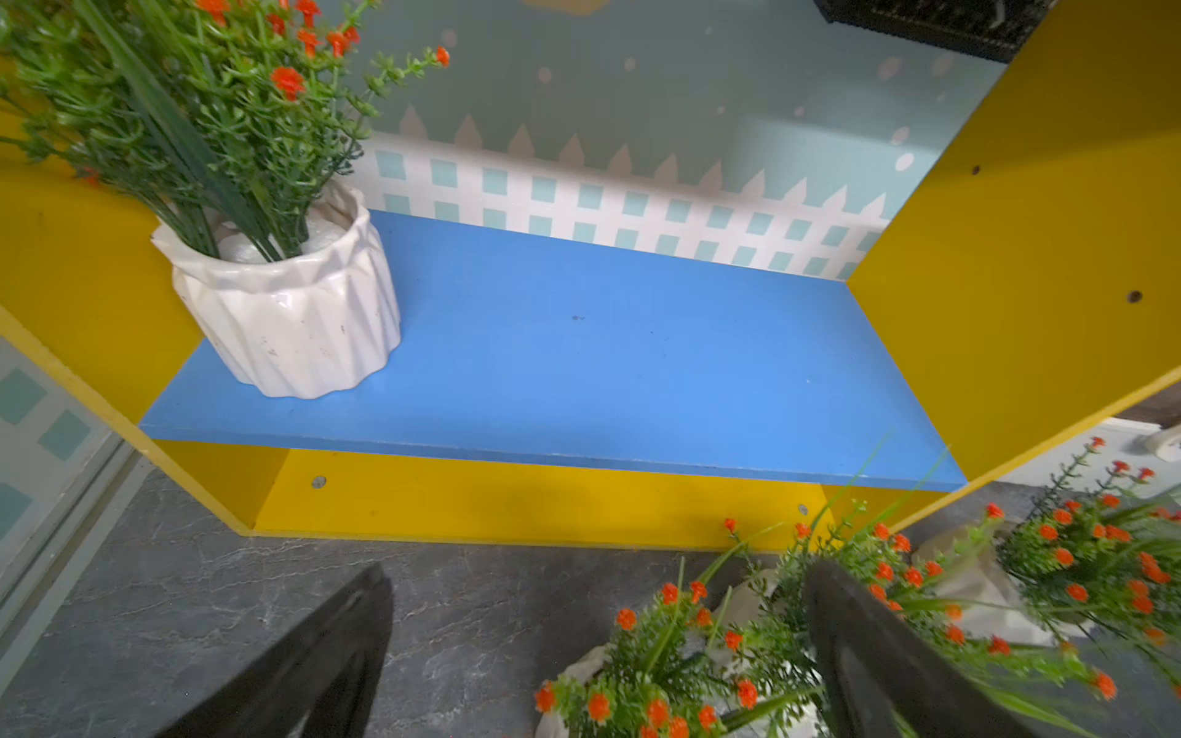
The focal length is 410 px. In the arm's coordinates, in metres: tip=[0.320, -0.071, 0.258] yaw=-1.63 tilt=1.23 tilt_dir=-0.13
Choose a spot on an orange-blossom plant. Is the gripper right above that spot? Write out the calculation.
Orange-blossom plant: pixel (194, 103)
Where the gripper would land: (523, 708)
Gap right in the image ≈ -0.145 m
Gap up in the image ≈ 0.125 m
Image right, in the arm's axes = (cos(yaw), sin(yaw)) = (cos(-1.63), sin(-1.63)) = (-0.059, -0.998)
Image up, in the arm's axes = (-sin(yaw), cos(yaw)) = (0.998, -0.059)
Move = gap right * image right + gap up * image up = -0.145 * (-0.059, -0.998) + 0.125 * (0.998, -0.059) = (0.133, 0.137) m
Goal = tip + move = (0.320, -0.071) + (0.133, 0.137) = (0.453, 0.066) m
Distance to move = sqrt(0.133^2 + 0.137^2) = 0.191 m
Lined up (within 0.02 m)? 0.191 >= 0.02, so no
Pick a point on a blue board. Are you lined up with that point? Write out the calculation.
Blue board: pixel (576, 355)
Where the gripper would land: (523, 708)
Gap right in the image ≈ 0.005 m
Gap up in the image ≈ 0.167 m
Image right, in the arm's axes = (cos(yaw), sin(yaw)) = (cos(-1.63), sin(-1.63)) = (-0.059, -0.998)
Image up, in the arm's axes = (-sin(yaw), cos(yaw)) = (0.998, -0.059)
Move = gap right * image right + gap up * image up = 0.005 * (-0.059, -0.998) + 0.167 * (0.998, -0.059) = (0.166, -0.015) m
Goal = tip + move = (0.320, -0.071) + (0.166, -0.015) = (0.486, -0.086) m
Distance to move = sqrt(0.166^2 + (-0.015)^2) = 0.167 m
Lined up (within 0.02 m)? 0.167 >= 0.02, so no
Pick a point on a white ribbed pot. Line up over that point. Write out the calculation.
White ribbed pot: pixel (297, 321)
Where the gripper would land: (523, 708)
Gap right in the image ≈ -0.132 m
Gap up in the image ≈ 0.113 m
Image right, in the arm's axes = (cos(yaw), sin(yaw)) = (cos(-1.63), sin(-1.63)) = (-0.059, -0.998)
Image up, in the arm's axes = (-sin(yaw), cos(yaw)) = (0.998, -0.059)
Move = gap right * image right + gap up * image up = -0.132 * (-0.059, -0.998) + 0.113 * (0.998, -0.059) = (0.121, 0.125) m
Goal = tip + move = (0.320, -0.071) + (0.121, 0.125) = (0.441, 0.054) m
Distance to move = sqrt(0.121^2 + 0.125^2) = 0.174 m
Lined up before the move (within 0.02 m)? 0.174 >= 0.02, so no
